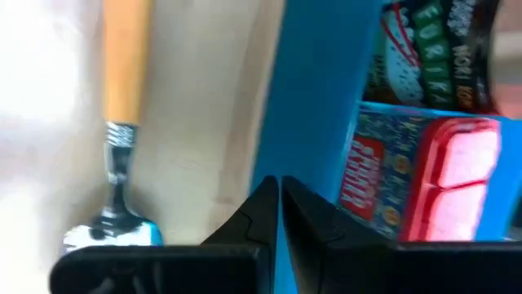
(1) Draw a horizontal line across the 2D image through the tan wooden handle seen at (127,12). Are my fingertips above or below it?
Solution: below
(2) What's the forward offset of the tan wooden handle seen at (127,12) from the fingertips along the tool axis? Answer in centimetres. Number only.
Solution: 2.7
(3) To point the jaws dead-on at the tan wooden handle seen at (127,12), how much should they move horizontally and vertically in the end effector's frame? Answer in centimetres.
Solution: left by 6.6, up by 6.9
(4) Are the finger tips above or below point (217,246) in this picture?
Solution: above
